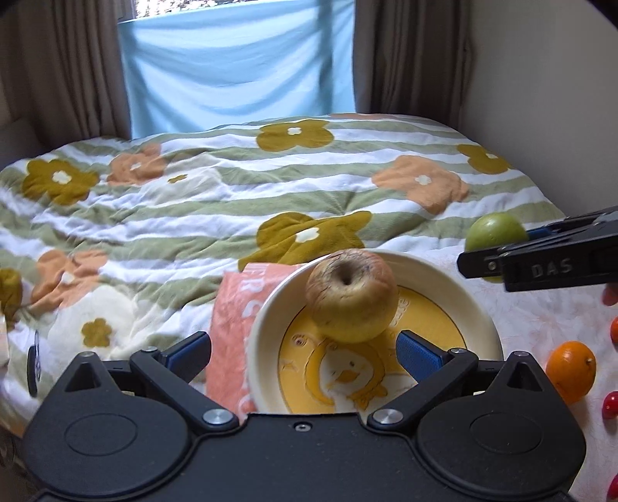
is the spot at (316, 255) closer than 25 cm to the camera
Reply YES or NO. NO
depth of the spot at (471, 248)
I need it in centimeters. Looks like 17.8 cm.
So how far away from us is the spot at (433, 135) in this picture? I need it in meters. 0.972 m, roughly.
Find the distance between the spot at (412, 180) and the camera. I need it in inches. Approximately 29.0 in.
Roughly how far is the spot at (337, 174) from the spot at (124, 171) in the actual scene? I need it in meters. About 0.742 m, straight-line.
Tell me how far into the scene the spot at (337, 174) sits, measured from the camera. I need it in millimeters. Somewhere near 759 mm.
